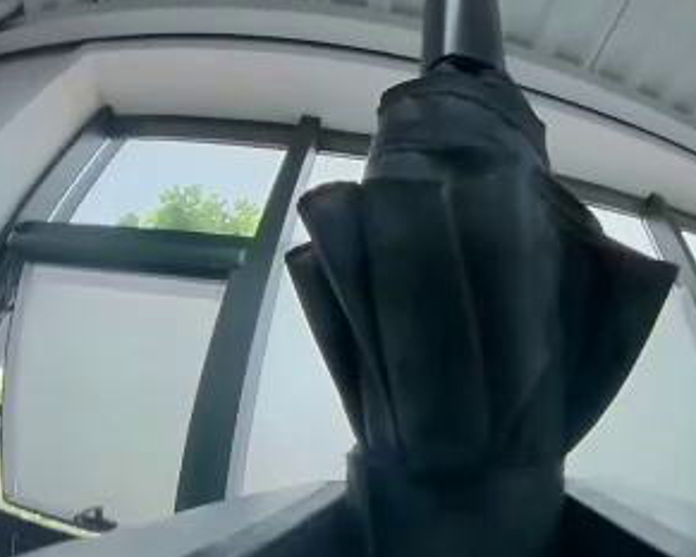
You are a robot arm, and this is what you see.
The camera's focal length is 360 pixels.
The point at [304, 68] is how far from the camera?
approximately 1.21 m
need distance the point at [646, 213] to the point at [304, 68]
approximately 1.59 m
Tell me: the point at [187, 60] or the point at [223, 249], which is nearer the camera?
the point at [223, 249]
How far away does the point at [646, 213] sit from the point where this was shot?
approximately 1.29 m
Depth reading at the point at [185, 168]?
approximately 1.34 m
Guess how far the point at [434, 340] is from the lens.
approximately 0.08 m
